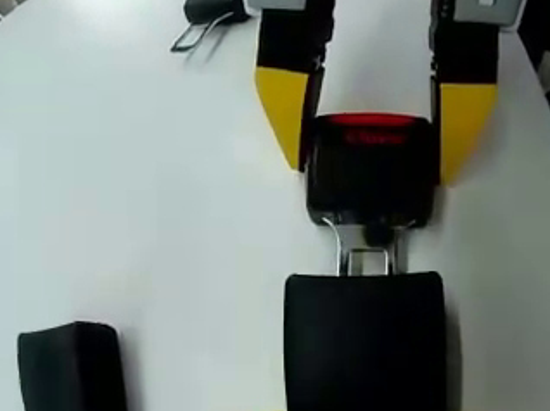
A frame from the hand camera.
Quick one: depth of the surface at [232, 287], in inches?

5.8in

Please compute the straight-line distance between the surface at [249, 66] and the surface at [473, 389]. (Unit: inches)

7.8in

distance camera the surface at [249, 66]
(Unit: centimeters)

20.6cm

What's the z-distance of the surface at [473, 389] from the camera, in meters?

0.105m

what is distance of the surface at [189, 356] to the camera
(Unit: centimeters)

13.8cm

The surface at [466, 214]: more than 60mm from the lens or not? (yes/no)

Yes

